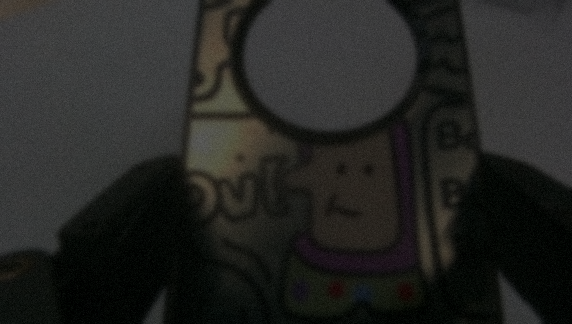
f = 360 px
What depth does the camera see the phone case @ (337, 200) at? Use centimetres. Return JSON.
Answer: {"answer_cm": 8.1}
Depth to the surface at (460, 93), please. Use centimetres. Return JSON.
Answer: {"answer_cm": 8.7}
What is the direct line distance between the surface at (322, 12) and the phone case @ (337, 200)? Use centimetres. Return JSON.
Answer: {"answer_cm": 28.7}
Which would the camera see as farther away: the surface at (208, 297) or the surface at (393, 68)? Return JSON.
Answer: {"answer": "surface at (393, 68)"}
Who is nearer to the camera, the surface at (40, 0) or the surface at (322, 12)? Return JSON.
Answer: {"answer": "surface at (322, 12)"}
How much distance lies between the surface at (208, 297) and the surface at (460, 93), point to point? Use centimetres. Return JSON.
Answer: {"answer_cm": 7.7}
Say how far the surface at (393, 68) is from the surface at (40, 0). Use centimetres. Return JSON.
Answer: {"answer_cm": 38.5}
